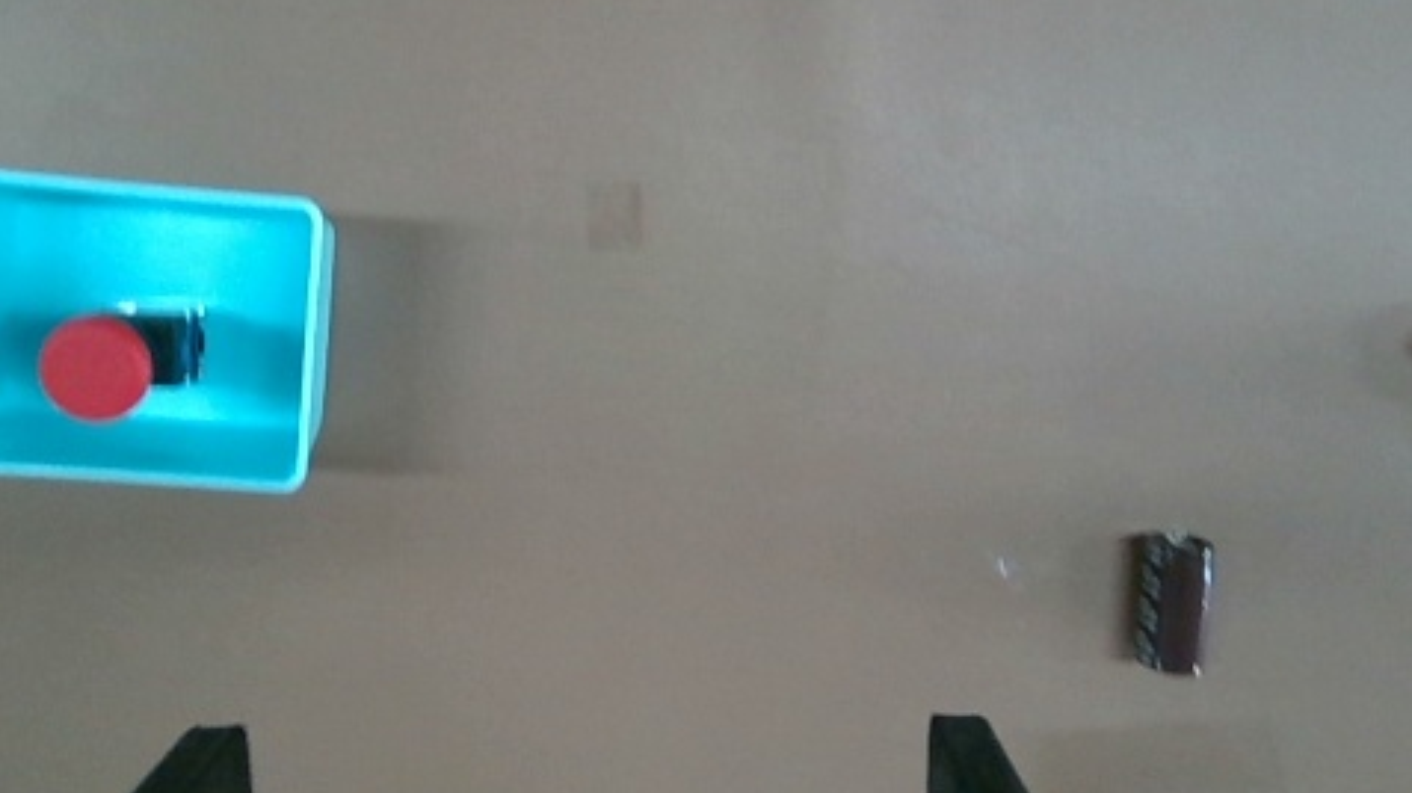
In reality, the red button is 3.9 cm wide.
